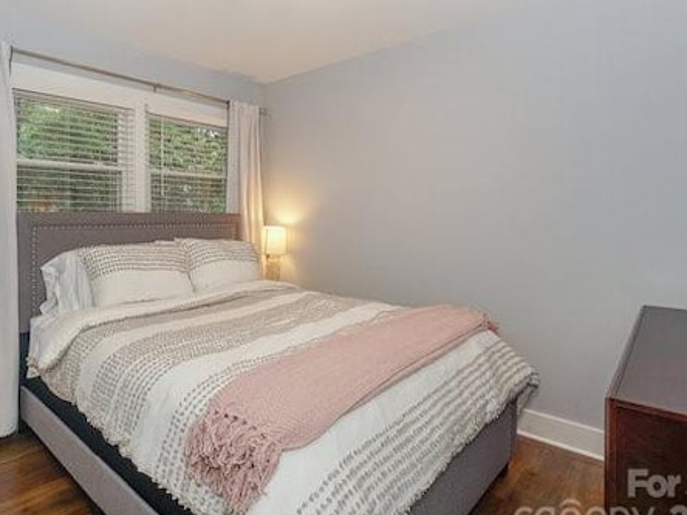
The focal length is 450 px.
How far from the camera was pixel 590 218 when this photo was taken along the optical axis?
2.44m

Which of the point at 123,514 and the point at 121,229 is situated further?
the point at 121,229

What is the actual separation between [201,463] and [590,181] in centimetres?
223

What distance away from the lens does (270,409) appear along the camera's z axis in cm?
122

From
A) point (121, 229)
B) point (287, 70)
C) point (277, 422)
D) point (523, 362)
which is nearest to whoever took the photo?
point (277, 422)

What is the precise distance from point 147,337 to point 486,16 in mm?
2475

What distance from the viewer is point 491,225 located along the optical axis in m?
2.73

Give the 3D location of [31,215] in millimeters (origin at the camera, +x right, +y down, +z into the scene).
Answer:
(-1751, -232, 2344)

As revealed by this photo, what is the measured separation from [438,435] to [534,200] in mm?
1537

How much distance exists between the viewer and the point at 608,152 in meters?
2.36

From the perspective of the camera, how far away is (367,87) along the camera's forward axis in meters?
3.15

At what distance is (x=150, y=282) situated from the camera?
95.3 inches

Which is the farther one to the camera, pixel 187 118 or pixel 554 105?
pixel 187 118

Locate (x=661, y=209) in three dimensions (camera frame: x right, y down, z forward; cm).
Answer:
(145, -23, 226)

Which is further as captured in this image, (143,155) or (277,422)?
(143,155)

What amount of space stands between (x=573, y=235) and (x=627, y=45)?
94 centimetres

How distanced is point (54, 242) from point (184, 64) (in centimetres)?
160

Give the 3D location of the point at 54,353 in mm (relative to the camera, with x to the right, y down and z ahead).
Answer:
(-1237, 411, 1833)

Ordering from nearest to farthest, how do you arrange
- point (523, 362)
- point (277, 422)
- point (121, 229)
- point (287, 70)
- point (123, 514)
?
point (277, 422)
point (123, 514)
point (523, 362)
point (121, 229)
point (287, 70)

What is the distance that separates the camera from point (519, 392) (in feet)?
7.10

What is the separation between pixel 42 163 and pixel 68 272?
0.71 m

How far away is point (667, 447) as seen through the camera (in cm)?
113

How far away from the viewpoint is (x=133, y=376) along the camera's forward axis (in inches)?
59.4
